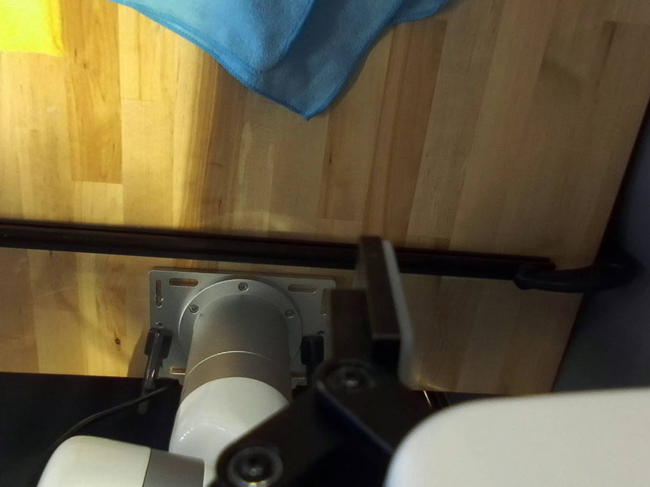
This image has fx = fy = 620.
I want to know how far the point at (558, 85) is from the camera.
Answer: ~0.58 m
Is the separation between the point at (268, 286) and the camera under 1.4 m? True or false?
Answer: true
